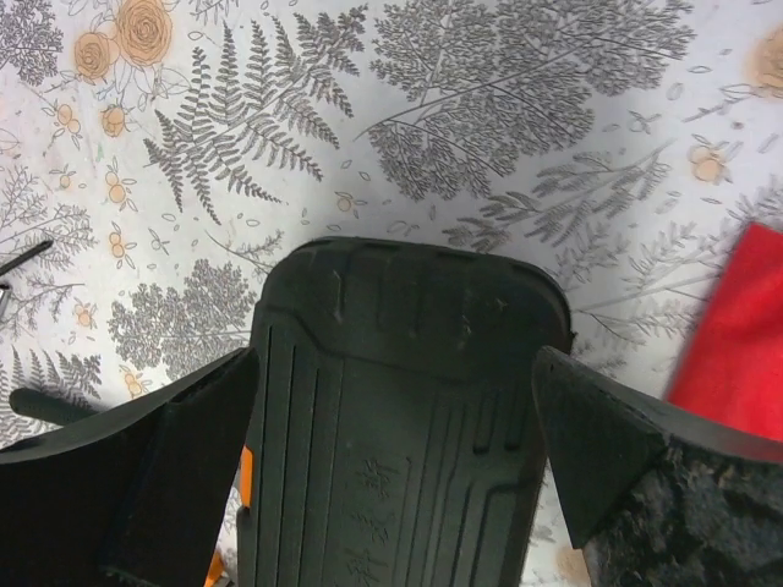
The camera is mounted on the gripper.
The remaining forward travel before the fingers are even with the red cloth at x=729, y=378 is 0.025 meters.
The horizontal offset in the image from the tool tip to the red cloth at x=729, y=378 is 0.146 meters right.
